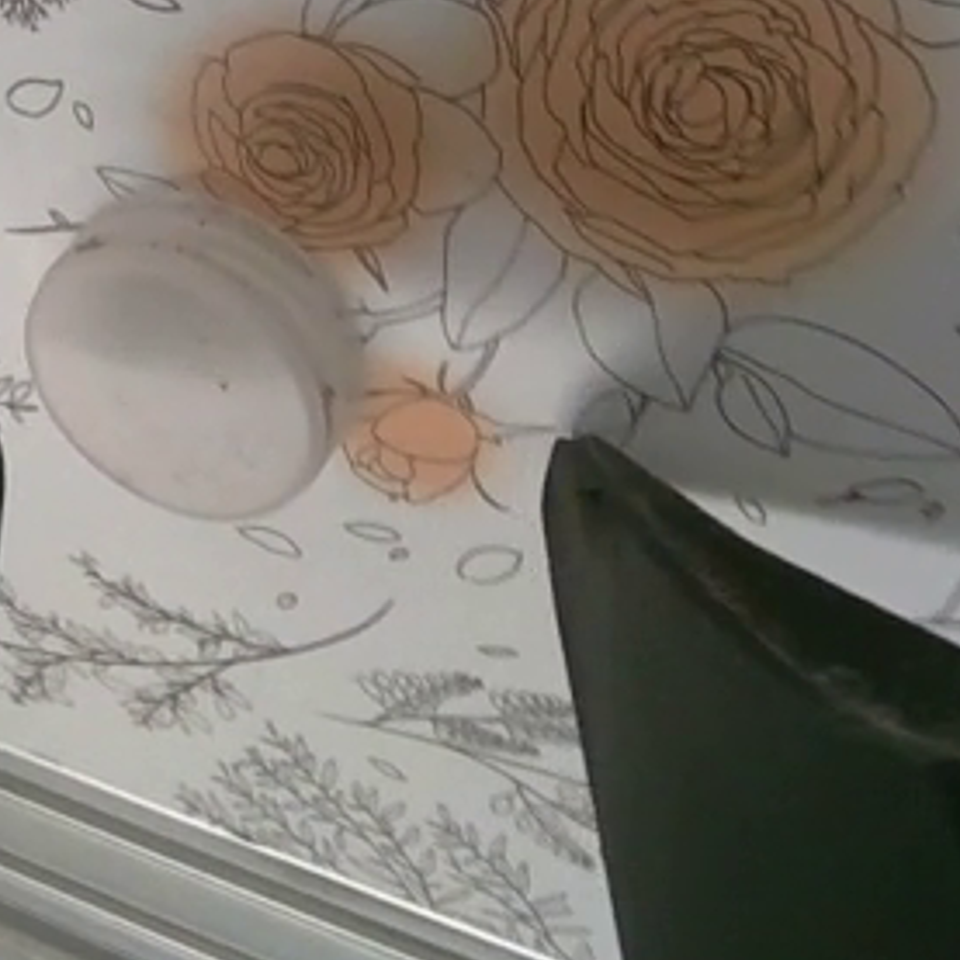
Q1. How much is the width of the small white cap?
A1. Approximately 1.6 inches.

